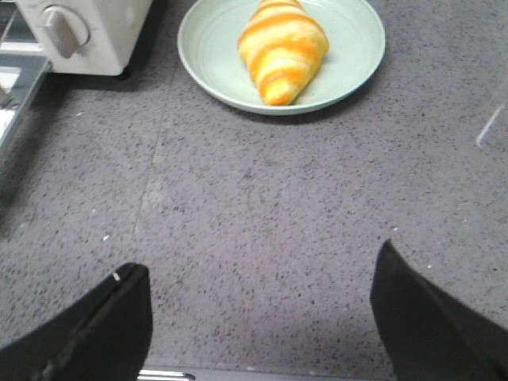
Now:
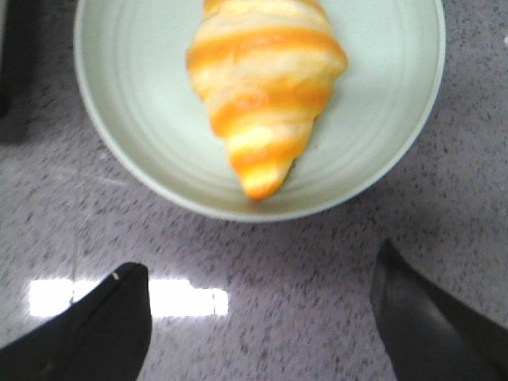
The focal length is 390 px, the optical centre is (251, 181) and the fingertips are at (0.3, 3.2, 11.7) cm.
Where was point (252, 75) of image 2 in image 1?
[274, 34]
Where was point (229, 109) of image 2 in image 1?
[261, 52]
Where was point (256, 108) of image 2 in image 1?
[276, 49]
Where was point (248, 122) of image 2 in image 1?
[271, 58]
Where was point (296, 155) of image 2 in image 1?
[299, 85]
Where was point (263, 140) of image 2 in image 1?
[279, 66]
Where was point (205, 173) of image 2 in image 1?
[244, 101]
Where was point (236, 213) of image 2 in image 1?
[261, 106]
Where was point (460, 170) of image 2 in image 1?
[407, 110]
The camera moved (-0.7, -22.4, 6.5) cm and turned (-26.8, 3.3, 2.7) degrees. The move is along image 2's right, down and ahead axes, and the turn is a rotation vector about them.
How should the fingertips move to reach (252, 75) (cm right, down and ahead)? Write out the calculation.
Same point in image 1: (274, 34)
Lens distortion: small
Corrected for the turn = (274, 34) rotated by (26.8, -3.3, -2.7) degrees = (240, -244)
Disparity in y = -244 − 75 = -319 px
Pixels from centre = -244 − 181 = -425 px
Depth = (focal length × move down − pixels from centre × move ahead) / disparity = (390 × (-22.4) − (-425) × 6.5) / (-319) = (-8736 − (-2762.5)) / (-319) = -5973.5 / (-319) = 18.7 cm
Right of the camera = (x − centre x) × depth / focal length = (252 − 251) × 18.7 / 390 = 0.0 cm
Down from the camera = (y − centre y) × depth / focal length = (75 − 181) × 18.7 / 390 = -5.1 cm
Offset = (right, down, depth) − fingertips = (0.0, -5.1, 18.7) − (0.3, 3.2, 11.7) = (-0.3, -8.3, 7.0) cm
Is that point where the fingertips would close? no
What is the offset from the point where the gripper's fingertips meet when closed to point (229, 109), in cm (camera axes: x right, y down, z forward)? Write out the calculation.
Same point in image 1: (261, 52)
Lens distortion: small
Corrected for the turn = (261, 52) rotated by (26.8, -3.3, -2.7) degrees = (224, -210)
Disparity in y = -210 − 109 = -319 px
Pixels from centre = -210 − 181 = -391 px
Depth = (focal length × move down − pixels from centre × move ahead) / disparity = (390 × (-22.4) − (-391) × 6.5) / (-319) = (-8736 − (-2541.5)) / (-319) = -6194.5 / (-319) = 19.4 cm
Right of the camera = (x − centre x) × depth / focal length = (229 − 251) × 19.4 / 390 = -1.1 cm
Down from the camera = (y − centre y) × depth / focal length = (109 − 181) × 19.4 / 390 = -3.6 cm
Offset = (right, down, depth) − fingertips = (-1.1, -3.6, 19.4) − (0.3, 3.2, 11.7) = (-1.4, -6.8, 7.7) cm
Is that point where the fingertips would close? no
